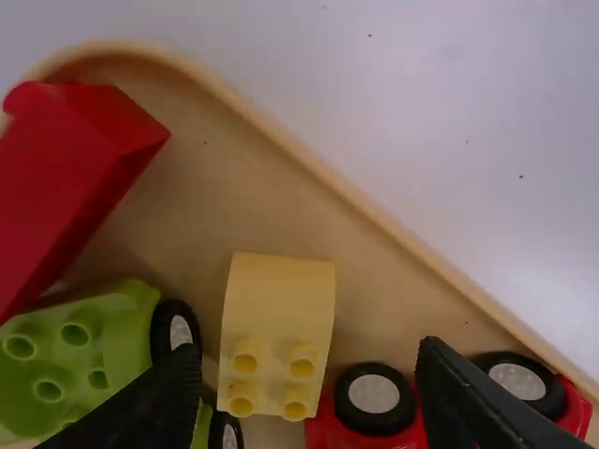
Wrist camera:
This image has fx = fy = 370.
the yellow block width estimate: 3.2 cm
